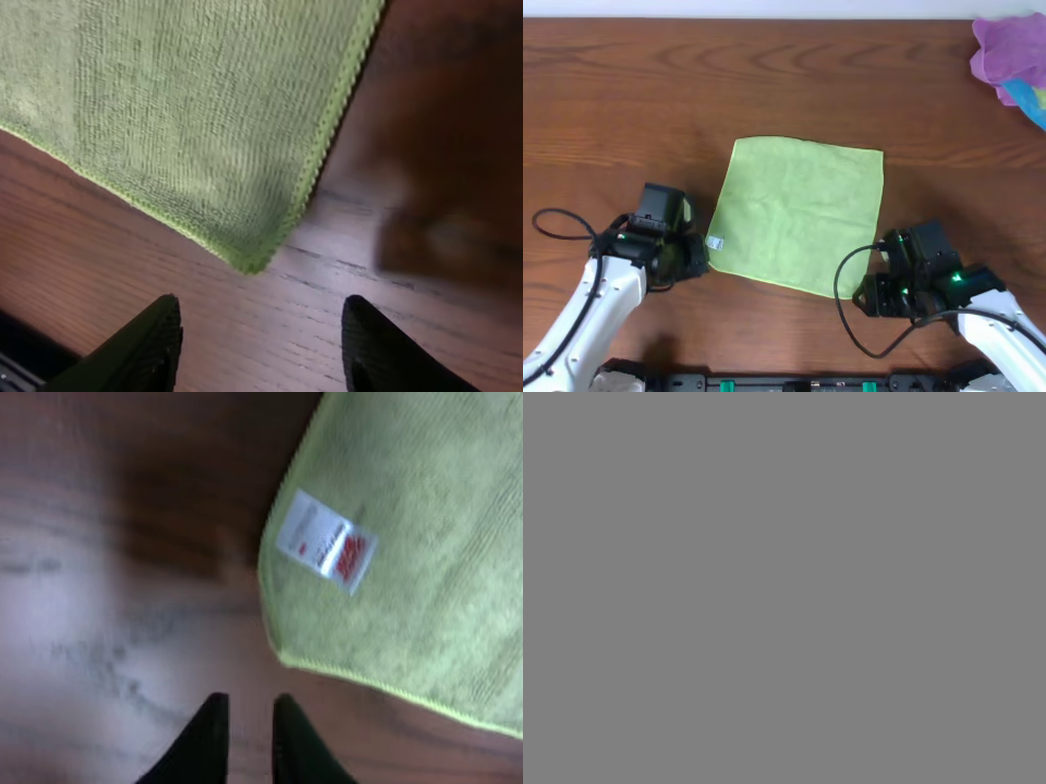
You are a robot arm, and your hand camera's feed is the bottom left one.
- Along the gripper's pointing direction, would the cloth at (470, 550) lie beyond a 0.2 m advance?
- no
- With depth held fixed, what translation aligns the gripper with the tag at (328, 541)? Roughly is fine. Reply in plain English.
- The horizontal and vertical correction to target the tag at (328, 541) is 0.03 m to the right and 0.03 m up.
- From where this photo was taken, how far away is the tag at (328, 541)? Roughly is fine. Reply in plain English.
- The tag at (328, 541) has a depth from the camera of 0.13 m.
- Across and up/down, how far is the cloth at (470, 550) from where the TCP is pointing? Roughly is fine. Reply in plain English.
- The planar move that aligns the end effector with the cloth at (470, 550) is 0.09 m to the right and 0.02 m up.
